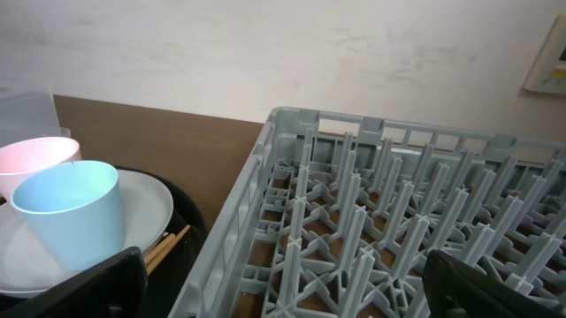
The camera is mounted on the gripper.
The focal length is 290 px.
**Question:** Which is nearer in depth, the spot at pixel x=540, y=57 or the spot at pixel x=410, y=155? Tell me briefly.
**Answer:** The spot at pixel x=410, y=155, it seems.

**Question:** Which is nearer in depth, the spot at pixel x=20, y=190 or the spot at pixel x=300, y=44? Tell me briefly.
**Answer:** The spot at pixel x=20, y=190, it seems.

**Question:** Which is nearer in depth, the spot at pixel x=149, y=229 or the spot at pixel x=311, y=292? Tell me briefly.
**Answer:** The spot at pixel x=311, y=292, it seems.

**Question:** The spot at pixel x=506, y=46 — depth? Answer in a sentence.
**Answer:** It's roughly 49.7cm from the lens.

